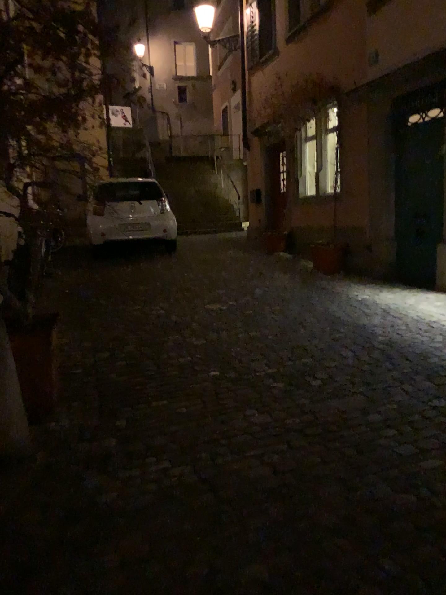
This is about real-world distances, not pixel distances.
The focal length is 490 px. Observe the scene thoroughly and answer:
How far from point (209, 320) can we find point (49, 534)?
297 cm

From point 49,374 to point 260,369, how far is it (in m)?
1.48

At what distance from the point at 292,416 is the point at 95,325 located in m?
2.62

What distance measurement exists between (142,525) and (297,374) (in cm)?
173

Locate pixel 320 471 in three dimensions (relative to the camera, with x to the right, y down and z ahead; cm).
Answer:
(46, 84, 230)

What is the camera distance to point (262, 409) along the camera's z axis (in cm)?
299

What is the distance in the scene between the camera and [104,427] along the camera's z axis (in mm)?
2896

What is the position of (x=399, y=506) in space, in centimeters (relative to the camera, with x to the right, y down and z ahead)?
(72, 88, 201)

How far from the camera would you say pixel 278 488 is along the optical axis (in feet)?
7.20

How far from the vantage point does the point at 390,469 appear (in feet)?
7.46

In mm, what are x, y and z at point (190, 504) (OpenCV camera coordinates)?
(-136, 919, 2125)

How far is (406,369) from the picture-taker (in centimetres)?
341

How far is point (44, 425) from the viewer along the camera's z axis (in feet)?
9.55

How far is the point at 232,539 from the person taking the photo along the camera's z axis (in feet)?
6.22

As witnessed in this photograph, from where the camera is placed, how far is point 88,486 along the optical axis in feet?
7.60

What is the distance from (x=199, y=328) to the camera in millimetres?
4645

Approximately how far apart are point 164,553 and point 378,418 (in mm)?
1444

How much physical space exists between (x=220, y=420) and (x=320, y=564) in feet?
4.00
